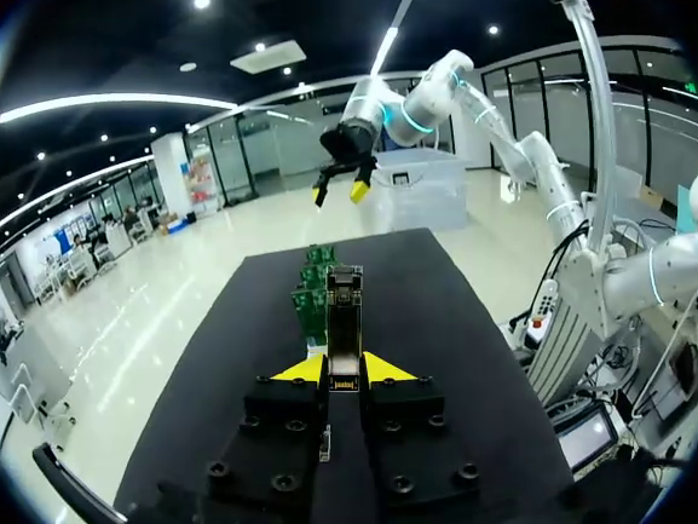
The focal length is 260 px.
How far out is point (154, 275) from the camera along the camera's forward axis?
3.089 m

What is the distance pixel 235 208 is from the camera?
5.642 meters

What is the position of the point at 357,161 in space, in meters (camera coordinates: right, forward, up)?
(0.017, 0.490, 0.204)

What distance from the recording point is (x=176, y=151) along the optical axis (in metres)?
4.767

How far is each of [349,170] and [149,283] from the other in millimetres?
3742

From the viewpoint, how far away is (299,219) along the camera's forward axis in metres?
3.825

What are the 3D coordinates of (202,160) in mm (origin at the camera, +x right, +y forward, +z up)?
(-3437, 4920, 2371)

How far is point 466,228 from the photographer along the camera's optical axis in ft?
8.927

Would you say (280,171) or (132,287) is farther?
(280,171)

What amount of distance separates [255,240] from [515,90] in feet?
17.490

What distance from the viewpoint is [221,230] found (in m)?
4.255

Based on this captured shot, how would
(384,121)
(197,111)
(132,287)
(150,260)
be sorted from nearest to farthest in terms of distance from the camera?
(384,121) < (132,287) < (150,260) < (197,111)

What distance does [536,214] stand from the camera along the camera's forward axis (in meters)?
2.751

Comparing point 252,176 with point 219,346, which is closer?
point 219,346

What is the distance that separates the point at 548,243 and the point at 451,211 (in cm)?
116.3

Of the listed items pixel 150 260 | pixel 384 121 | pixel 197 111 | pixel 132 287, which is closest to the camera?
pixel 384 121

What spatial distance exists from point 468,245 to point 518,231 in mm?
748

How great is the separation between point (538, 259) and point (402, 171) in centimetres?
158.9

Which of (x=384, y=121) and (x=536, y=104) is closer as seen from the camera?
(x=384, y=121)

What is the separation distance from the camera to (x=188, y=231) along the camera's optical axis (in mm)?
4856

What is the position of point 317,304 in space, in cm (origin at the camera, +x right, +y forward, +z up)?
(-4.8, 38.5, -6.5)

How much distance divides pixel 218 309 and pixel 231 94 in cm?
537.8

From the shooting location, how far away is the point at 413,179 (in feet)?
7.888
